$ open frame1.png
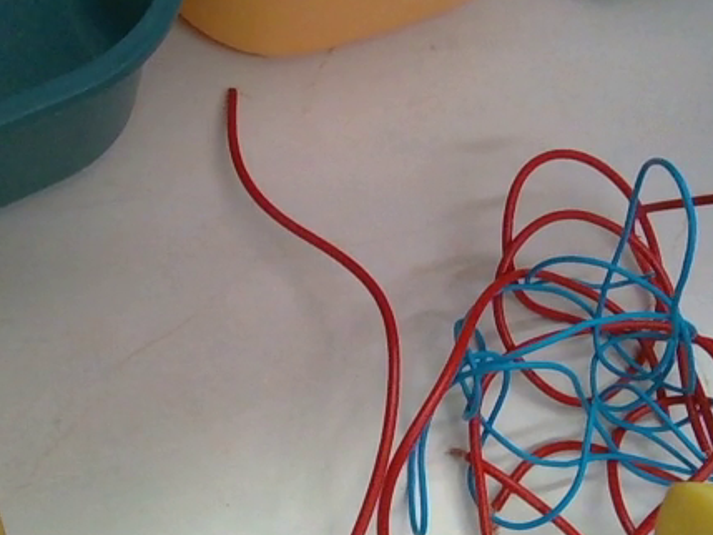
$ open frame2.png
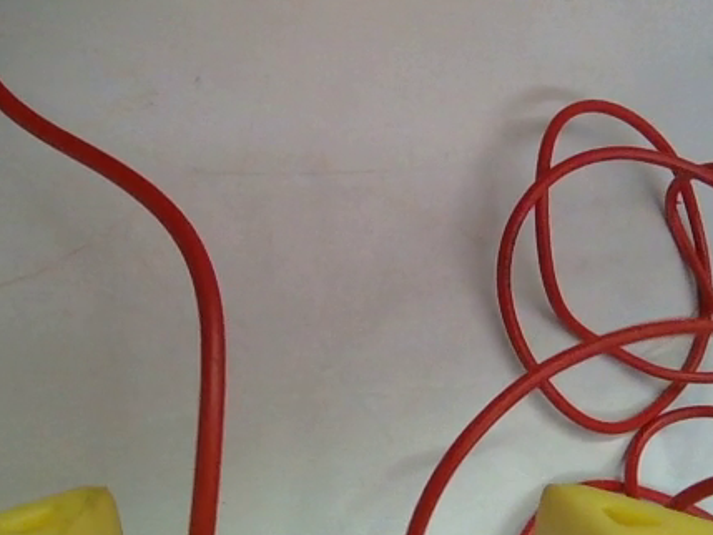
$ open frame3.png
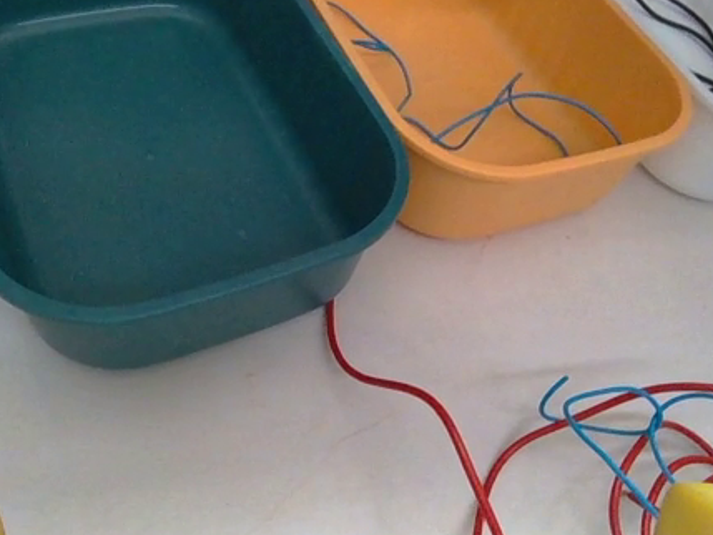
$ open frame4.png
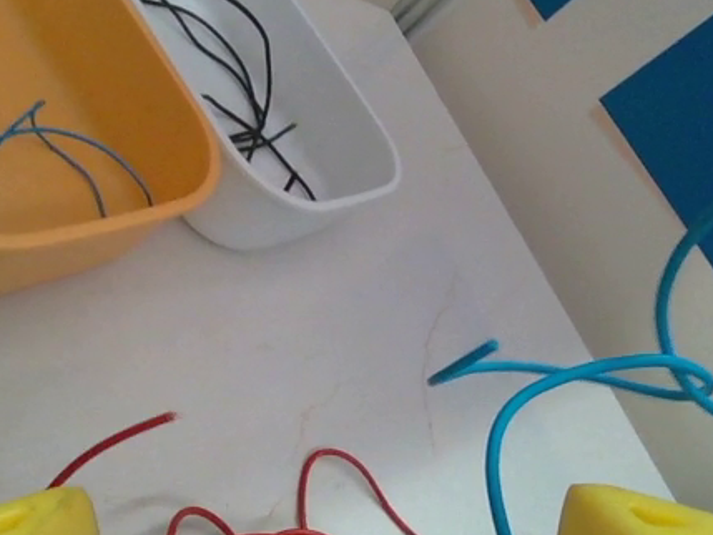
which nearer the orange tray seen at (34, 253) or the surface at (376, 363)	orange tray seen at (34, 253)
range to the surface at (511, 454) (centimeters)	46.6
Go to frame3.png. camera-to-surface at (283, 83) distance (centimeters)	33.0
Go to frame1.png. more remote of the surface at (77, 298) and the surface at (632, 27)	surface at (632, 27)
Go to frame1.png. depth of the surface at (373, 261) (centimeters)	22.0
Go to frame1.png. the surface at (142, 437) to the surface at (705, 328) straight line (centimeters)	21.5
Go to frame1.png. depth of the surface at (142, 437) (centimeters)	17.6
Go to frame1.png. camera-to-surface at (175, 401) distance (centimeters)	18.3
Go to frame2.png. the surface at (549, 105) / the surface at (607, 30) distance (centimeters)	3.8
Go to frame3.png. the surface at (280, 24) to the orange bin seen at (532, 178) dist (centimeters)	14.6
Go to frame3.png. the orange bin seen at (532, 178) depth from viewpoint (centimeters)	27.1
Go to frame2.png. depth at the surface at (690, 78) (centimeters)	21.4
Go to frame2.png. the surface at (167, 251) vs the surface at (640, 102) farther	surface at (640, 102)
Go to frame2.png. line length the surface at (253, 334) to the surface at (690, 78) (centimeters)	16.9
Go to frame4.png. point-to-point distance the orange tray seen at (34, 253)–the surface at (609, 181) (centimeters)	63.3
